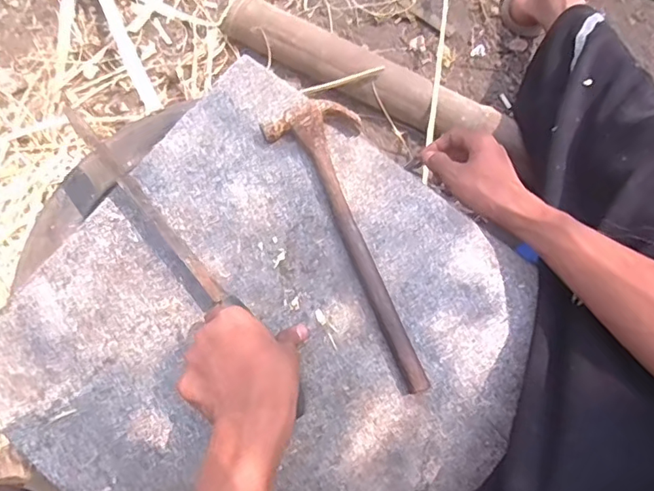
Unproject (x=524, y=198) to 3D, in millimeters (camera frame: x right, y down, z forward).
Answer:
(188, -45, 494)

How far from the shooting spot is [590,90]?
2.092 feet

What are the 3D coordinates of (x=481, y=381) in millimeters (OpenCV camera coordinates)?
(147, 129, 496)

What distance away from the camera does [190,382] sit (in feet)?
1.31

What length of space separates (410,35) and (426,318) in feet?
1.91

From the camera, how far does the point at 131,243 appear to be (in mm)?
537

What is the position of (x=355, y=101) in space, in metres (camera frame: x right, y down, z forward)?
(0.046, -0.235, 0.851)

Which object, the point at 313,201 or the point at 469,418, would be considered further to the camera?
the point at 313,201

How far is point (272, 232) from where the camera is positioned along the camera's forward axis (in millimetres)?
535

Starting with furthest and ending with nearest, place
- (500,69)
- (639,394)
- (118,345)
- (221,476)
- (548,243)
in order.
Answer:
(500,69) > (118,345) > (548,243) > (639,394) > (221,476)

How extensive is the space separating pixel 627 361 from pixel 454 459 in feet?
0.57

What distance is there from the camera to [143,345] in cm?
51.3

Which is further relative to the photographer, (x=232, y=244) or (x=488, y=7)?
(x=488, y=7)

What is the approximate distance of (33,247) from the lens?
0.64m

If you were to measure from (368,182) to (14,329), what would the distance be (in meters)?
0.38

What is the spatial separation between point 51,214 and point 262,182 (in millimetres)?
296

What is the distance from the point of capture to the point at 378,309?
49.4 centimetres

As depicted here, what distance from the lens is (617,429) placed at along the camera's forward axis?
390mm

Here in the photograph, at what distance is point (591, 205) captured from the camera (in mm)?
516

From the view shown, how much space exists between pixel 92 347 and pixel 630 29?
96.4 cm

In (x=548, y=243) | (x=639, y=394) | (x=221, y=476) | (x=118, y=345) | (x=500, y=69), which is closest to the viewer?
(x=221, y=476)

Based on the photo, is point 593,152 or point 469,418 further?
point 593,152

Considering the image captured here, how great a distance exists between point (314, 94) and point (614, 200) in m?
0.52
